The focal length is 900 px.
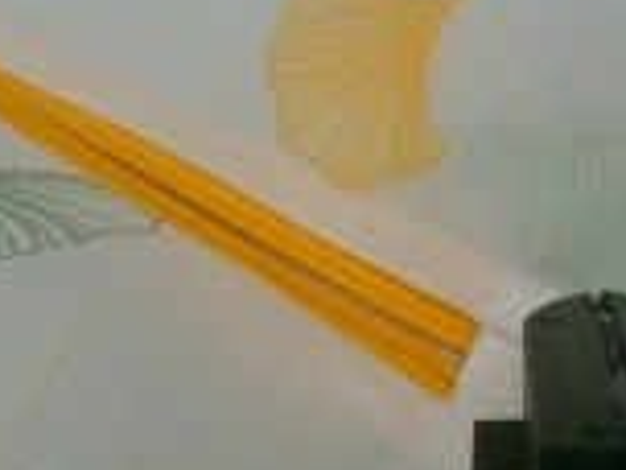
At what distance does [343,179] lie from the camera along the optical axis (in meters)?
0.130

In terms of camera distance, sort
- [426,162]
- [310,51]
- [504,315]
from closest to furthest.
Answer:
[504,315]
[426,162]
[310,51]

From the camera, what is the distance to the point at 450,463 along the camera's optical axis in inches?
3.82

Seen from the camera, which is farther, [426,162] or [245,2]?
[245,2]

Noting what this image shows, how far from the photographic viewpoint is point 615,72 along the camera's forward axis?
112 millimetres

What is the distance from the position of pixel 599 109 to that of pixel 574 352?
1.57 inches

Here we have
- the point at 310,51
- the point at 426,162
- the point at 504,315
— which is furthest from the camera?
the point at 310,51

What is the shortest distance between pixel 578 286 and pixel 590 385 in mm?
24

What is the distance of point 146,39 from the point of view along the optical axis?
178 millimetres

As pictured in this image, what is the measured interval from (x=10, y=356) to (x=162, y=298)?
29 millimetres

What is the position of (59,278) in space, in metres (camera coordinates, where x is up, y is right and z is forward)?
(-0.007, -0.039, 0.155)

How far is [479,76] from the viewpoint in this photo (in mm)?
124

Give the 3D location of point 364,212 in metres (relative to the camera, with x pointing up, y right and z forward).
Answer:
(0.003, 0.007, 0.124)

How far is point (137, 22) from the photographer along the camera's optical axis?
0.181 meters

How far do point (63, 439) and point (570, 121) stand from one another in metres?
0.081

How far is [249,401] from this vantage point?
0.119 m

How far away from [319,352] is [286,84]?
0.050m

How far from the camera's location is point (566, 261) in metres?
0.101

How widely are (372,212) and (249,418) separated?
0.032m

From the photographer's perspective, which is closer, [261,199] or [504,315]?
[504,315]

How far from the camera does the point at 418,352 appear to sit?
10.6 centimetres

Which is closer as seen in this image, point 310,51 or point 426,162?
point 426,162

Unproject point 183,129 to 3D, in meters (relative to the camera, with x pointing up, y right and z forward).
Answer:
(0.017, -0.020, 0.159)
